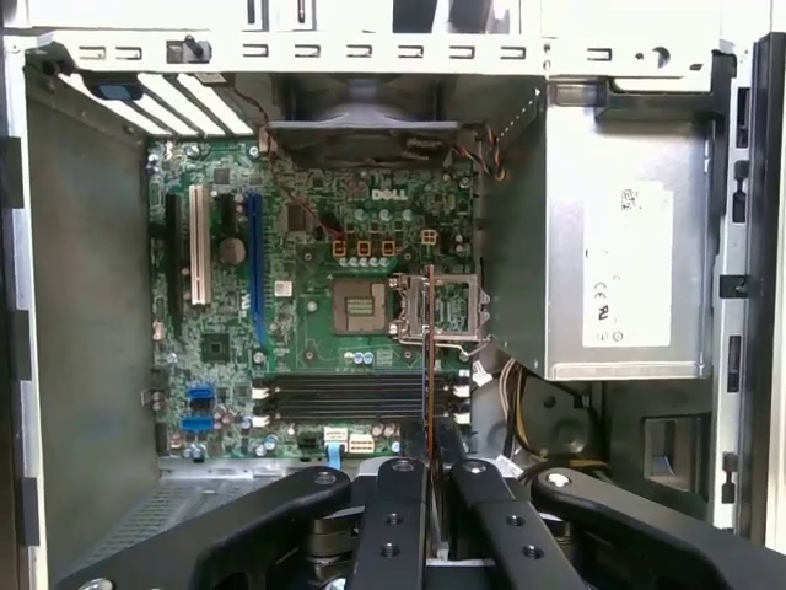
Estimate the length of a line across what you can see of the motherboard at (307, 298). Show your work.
Physical span: about 24.7 cm
Opposite edges: (153, 298), (484, 300)
Apparent span = sqrt((484 - 153)^2 + (300 - 298)^2) = 331 px
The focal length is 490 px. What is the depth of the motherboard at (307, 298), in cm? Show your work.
Distance from the camera = focal length * physical span / apparent span = 490 * 24.7 / 331 = 36.6 cm
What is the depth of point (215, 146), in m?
0.36
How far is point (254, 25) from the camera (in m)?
0.35
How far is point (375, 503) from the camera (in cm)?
9.7
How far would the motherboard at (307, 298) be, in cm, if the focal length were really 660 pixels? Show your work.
Distance from the camera = focal length * physical span / apparent span = 660 * 24.7 / 331 = 49.3 cm
